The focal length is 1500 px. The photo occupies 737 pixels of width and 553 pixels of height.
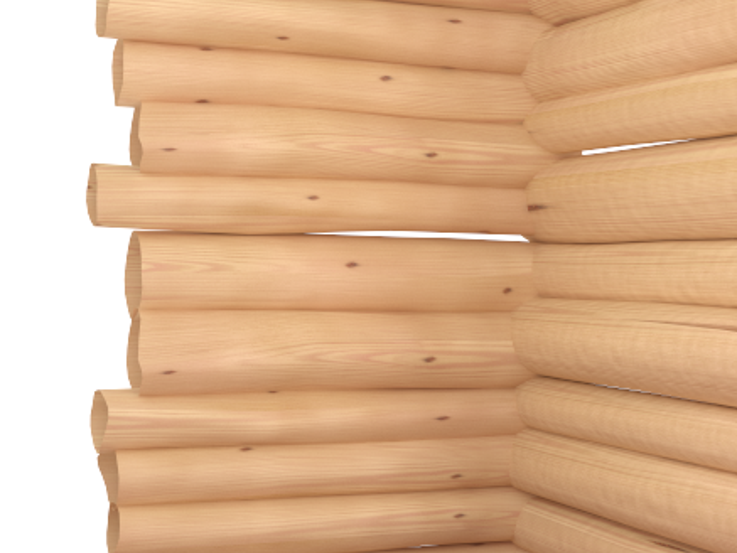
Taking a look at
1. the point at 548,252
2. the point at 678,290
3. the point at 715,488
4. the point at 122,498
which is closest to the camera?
the point at 715,488

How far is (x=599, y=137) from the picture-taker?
7.97m

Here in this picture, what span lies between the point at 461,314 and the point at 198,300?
60.0 inches

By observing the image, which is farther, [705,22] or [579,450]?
[579,450]

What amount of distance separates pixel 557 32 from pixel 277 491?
2.97 m

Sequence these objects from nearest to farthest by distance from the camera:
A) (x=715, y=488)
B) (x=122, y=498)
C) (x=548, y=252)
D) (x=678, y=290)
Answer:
(x=715, y=488), (x=678, y=290), (x=122, y=498), (x=548, y=252)

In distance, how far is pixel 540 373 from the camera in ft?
28.0

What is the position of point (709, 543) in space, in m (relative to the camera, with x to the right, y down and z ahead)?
(1.56, 1.23, 6.73)

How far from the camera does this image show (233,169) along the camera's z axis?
814 centimetres

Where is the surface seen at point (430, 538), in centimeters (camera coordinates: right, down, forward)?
(35, 150, 853)

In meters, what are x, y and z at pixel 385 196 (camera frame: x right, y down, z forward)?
(0.10, -0.45, 8.44)

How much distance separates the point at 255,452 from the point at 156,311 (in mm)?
930

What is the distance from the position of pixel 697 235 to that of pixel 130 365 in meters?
3.18

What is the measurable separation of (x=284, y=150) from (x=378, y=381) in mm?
1377

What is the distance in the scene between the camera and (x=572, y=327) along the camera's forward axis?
25.9ft

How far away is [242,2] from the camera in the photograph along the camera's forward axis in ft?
26.3

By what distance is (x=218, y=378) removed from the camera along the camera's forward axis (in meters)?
8.07

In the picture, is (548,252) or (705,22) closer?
(705,22)

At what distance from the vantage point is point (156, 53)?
7987mm

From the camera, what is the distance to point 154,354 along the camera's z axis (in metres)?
7.94

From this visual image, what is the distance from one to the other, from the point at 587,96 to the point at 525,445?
2.04 m

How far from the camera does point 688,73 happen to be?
7125mm
